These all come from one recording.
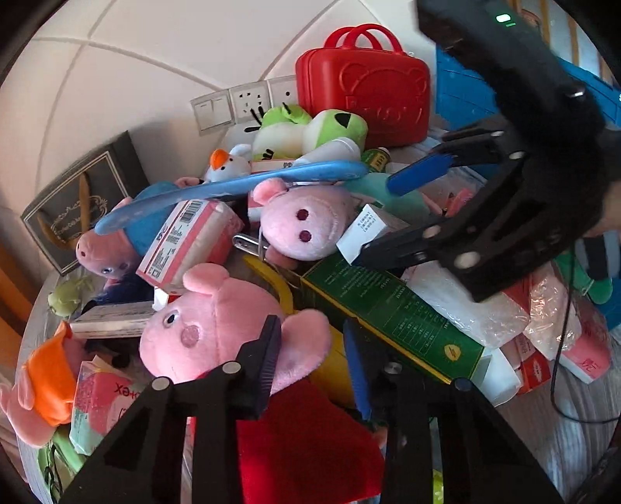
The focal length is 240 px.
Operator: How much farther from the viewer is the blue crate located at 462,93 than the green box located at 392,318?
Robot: Estimated 5 inches.
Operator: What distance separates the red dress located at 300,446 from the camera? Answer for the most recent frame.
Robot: 3 inches or so.
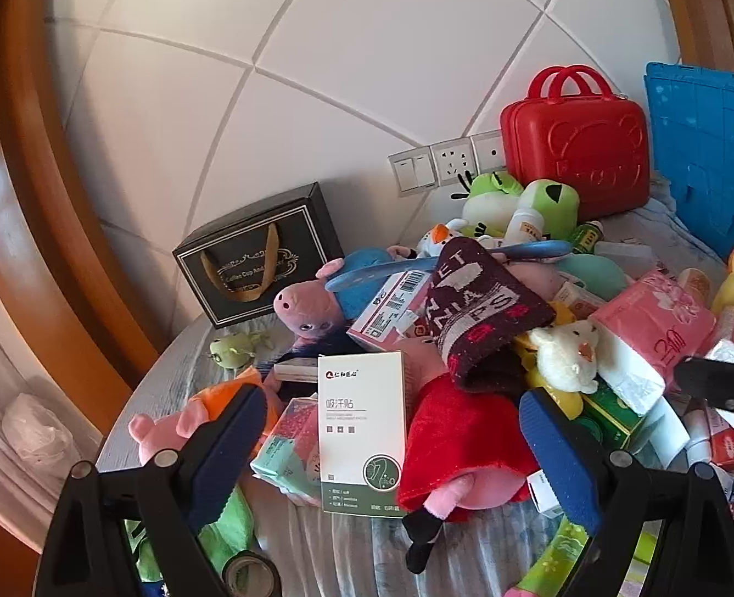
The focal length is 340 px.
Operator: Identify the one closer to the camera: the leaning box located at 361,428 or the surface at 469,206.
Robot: The leaning box located at 361,428 is closer to the camera.
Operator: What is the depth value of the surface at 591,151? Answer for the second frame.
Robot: Roughly 17 inches.
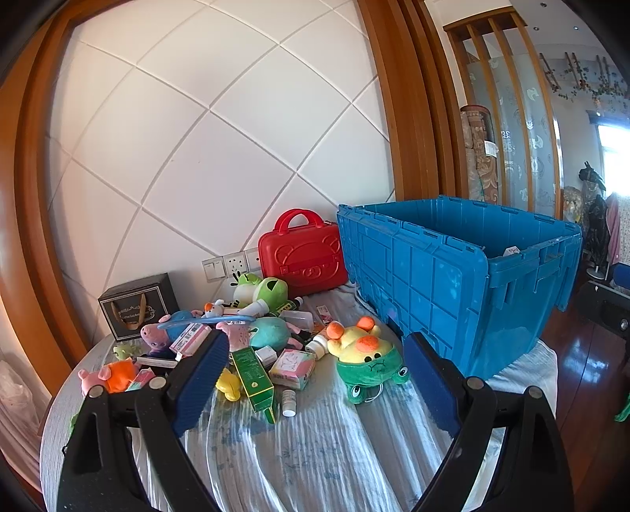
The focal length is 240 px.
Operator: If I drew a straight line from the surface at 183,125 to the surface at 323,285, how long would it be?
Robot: The distance is about 30 inches.
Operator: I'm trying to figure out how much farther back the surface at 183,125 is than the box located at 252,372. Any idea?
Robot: The surface at 183,125 sits 8 inches further back.
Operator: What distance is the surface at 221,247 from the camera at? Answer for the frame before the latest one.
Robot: Roughly 21 inches from the viewpoint.
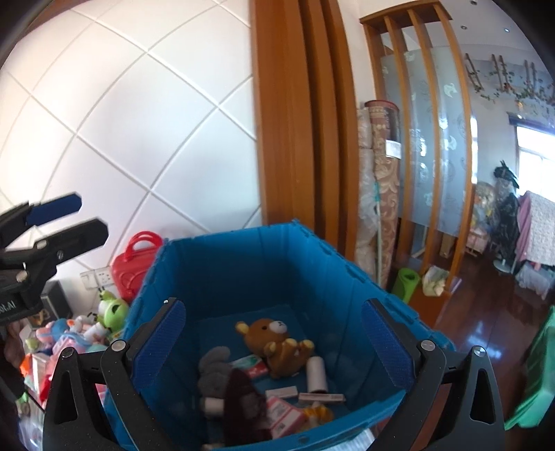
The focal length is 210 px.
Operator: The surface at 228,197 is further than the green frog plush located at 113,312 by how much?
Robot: Roughly 11 inches farther from the camera.
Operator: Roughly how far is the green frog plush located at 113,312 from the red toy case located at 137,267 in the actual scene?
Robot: Around 7 inches, point to point.
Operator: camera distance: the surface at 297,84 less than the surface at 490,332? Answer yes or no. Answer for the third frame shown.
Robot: no
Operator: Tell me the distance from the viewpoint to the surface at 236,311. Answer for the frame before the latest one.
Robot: I'd say 25 inches.
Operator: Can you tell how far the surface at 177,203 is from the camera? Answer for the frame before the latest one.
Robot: It's 28 inches away.
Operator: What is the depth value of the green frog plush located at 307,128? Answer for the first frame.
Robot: Depth: 13 inches.
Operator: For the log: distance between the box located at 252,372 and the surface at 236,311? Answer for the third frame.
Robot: I get 9 inches.
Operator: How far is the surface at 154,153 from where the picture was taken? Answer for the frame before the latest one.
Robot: 25 inches.
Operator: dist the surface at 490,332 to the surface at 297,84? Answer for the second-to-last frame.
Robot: Straight line: 39 inches.
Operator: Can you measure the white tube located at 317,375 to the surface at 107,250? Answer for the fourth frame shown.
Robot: Somewhere around 33 inches.
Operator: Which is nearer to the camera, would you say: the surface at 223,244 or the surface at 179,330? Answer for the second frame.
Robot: Closer: the surface at 223,244
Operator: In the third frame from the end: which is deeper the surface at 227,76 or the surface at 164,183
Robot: Farther: the surface at 164,183
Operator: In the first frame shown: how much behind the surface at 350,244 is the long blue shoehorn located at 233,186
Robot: By about 2 inches.
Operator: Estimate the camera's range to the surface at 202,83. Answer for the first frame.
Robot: Estimated at 13 inches.
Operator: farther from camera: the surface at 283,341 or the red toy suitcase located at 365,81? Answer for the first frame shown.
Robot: My answer is the red toy suitcase located at 365,81.
